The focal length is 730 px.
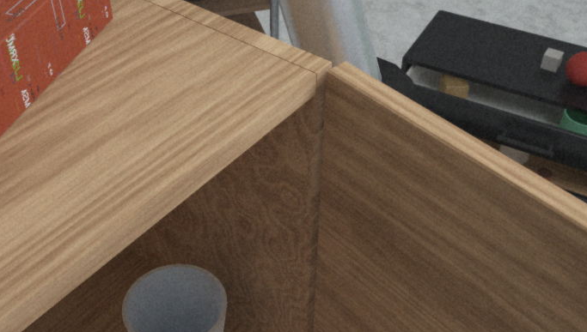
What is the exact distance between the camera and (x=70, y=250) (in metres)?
0.283

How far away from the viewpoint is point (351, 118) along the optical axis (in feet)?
1.247

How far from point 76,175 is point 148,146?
3.5cm

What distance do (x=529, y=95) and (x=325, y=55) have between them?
1.211 meters

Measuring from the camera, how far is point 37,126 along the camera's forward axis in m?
0.340

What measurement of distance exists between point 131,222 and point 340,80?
13.5 centimetres

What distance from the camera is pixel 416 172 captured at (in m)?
0.360

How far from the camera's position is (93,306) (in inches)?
23.24

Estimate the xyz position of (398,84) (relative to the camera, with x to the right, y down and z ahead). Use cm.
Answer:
(7.2, -5.6, 50.2)

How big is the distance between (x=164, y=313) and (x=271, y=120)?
239 millimetres

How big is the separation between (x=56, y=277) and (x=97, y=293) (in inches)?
13.40

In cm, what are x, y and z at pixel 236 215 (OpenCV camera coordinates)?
(-3.9, 3.4, 49.7)

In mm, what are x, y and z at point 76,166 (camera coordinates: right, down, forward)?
(-96, 0, 319)

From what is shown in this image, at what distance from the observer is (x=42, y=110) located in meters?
0.349

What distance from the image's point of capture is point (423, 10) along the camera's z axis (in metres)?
2.784

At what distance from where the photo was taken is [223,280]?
56.0 centimetres

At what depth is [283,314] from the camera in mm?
532
